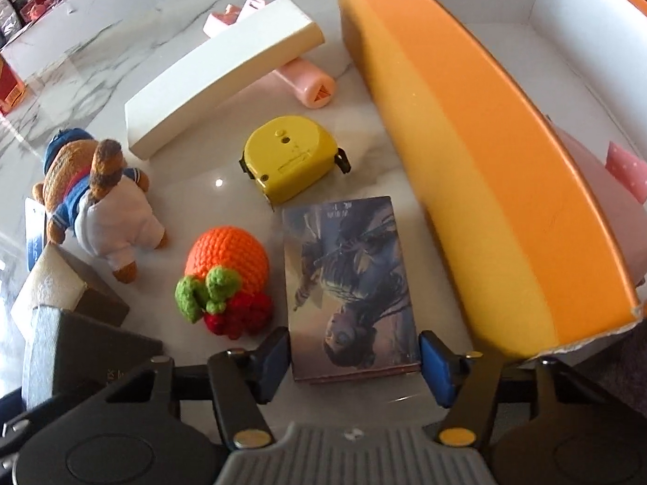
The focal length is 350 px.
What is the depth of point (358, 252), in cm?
16.5
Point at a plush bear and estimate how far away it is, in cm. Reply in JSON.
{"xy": [101, 202], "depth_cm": 14.2}
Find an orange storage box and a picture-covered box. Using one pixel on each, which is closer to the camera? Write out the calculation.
Orange storage box: at (478, 165), depth: about 11.4 cm
Picture-covered box: at (350, 281), depth: about 15.9 cm
Compare the depths: 11.4 < 15.9
Answer: orange storage box
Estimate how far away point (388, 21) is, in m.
0.148
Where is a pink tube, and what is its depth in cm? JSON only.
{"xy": [311, 85], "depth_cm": 21.5}
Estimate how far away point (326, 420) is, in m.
0.158
